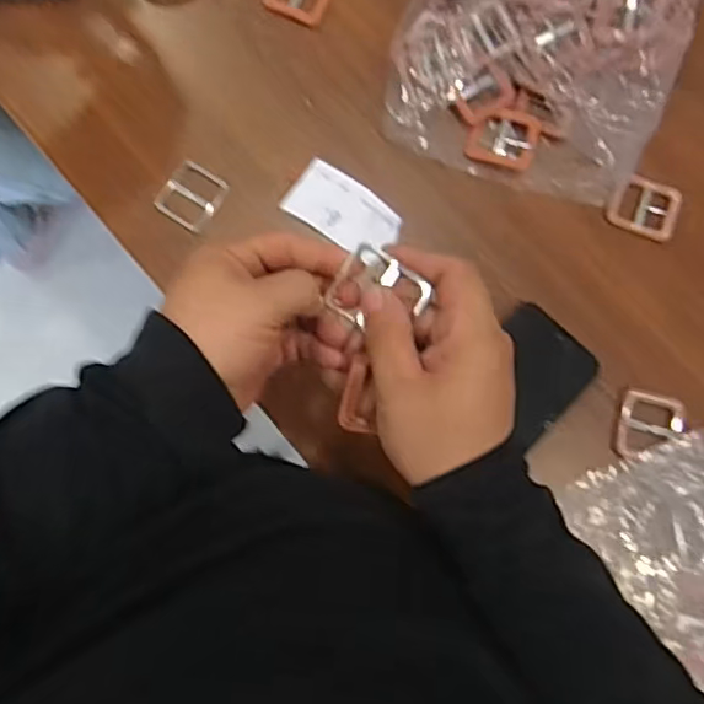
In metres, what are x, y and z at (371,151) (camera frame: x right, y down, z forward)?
(0.014, -0.166, 0.546)

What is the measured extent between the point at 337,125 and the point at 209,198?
0.120m

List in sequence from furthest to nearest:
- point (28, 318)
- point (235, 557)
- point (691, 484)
point (28, 318)
point (691, 484)
point (235, 557)

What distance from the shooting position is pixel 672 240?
1.826 feet

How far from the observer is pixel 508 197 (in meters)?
0.543

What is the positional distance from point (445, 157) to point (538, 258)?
0.354ft

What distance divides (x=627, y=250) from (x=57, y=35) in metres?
0.492

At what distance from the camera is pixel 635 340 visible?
553 mm

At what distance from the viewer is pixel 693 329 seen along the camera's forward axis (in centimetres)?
56.2

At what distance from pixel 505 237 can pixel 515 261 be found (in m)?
0.020

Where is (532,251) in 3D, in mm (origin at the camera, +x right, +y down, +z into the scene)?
(137, -82, 541)

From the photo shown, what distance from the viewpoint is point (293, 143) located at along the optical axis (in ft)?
1.778

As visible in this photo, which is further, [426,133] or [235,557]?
[426,133]

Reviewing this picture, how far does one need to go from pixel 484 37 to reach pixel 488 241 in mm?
162

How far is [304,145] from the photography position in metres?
0.543

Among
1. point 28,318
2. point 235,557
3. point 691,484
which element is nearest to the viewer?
point 235,557

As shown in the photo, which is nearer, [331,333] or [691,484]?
[331,333]

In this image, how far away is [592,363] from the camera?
1.769 feet

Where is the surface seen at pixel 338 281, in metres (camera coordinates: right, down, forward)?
(-0.009, -0.040, 0.365)

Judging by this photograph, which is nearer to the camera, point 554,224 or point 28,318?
point 554,224

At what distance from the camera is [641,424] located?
0.539 m

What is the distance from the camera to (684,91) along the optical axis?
0.584m

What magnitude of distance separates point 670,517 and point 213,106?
0.466m
